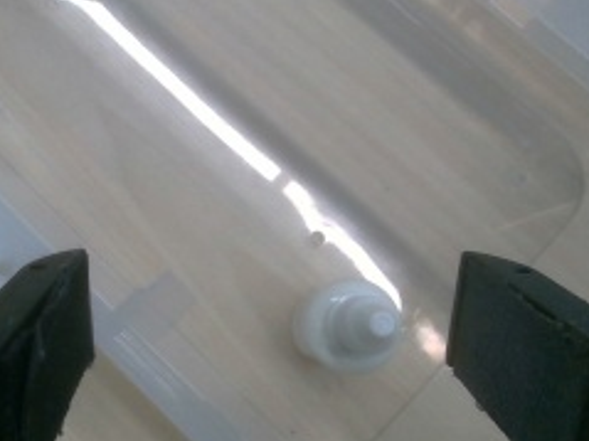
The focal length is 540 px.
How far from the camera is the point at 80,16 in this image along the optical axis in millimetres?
239

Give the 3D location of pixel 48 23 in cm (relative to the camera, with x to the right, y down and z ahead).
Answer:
(-11.3, -9.1, 23.6)

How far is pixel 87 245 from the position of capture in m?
0.219

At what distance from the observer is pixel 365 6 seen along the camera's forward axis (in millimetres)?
256

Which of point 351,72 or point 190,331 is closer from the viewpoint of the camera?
point 190,331

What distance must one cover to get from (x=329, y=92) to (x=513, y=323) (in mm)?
175

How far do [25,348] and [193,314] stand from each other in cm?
15.4

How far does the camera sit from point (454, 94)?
25.2 cm

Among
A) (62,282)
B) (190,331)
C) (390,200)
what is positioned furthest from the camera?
(390,200)

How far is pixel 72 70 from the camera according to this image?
0.766 feet

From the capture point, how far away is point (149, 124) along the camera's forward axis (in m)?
0.233

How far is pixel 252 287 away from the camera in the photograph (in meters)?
0.224

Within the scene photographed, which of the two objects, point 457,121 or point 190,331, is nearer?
point 190,331

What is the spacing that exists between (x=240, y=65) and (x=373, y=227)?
3.68 inches

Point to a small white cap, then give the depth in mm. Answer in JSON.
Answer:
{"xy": [346, 321], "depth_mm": 225}

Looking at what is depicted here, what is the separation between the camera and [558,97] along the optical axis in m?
0.258

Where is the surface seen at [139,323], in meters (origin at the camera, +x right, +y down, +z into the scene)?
(-0.065, 0.043, 0.215)
